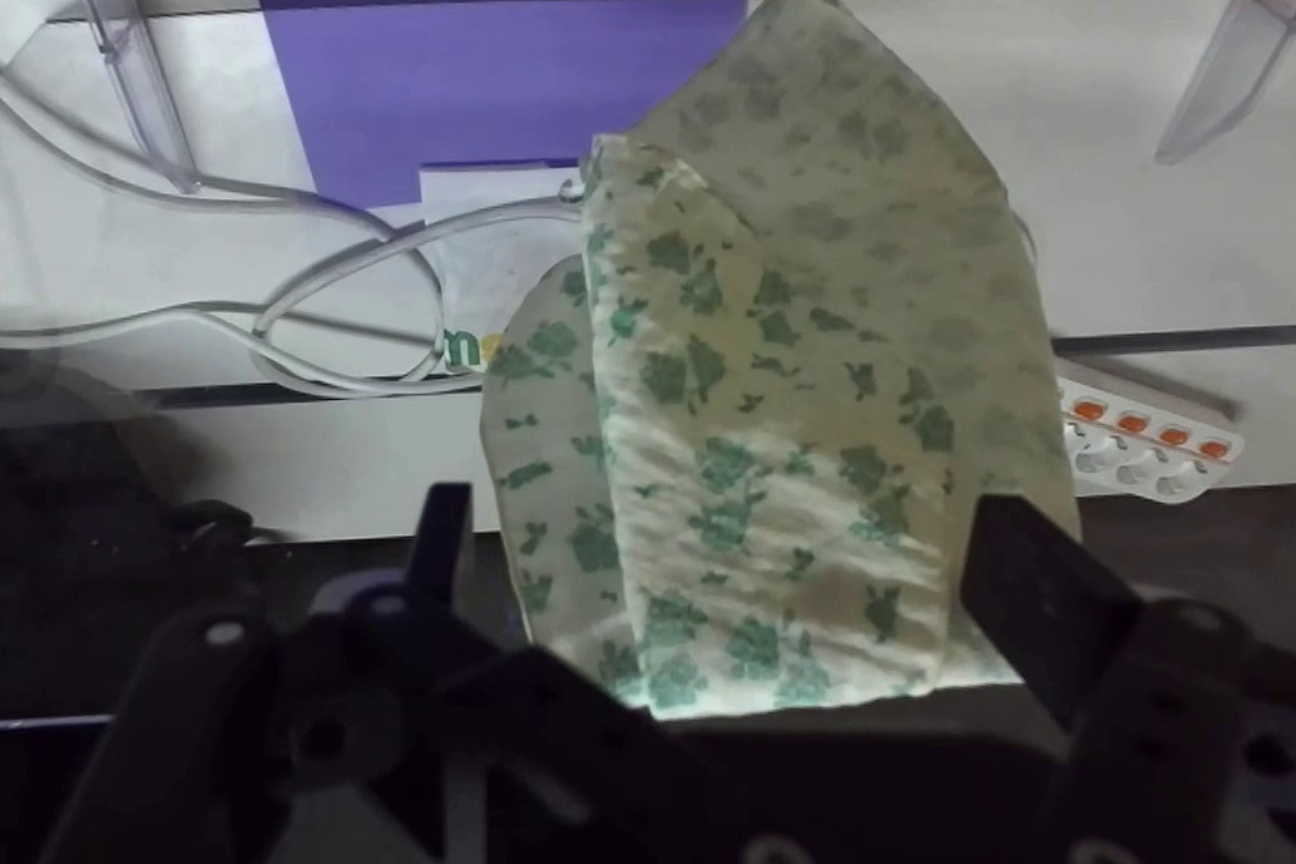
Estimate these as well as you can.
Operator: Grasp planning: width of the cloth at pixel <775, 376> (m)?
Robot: 0.165 meters
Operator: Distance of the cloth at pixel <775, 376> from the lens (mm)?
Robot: 242 millimeters
